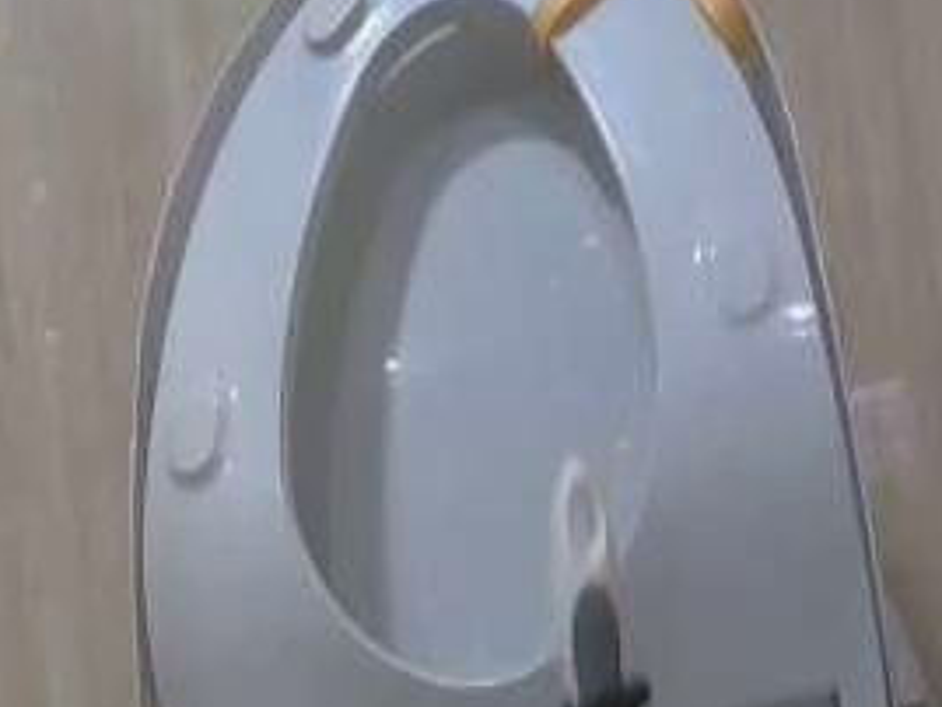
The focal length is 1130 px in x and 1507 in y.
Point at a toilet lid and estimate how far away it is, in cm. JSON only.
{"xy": [467, 257], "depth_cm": 67.1}
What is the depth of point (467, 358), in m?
0.66
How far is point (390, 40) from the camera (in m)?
0.66
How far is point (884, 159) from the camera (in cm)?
88.0
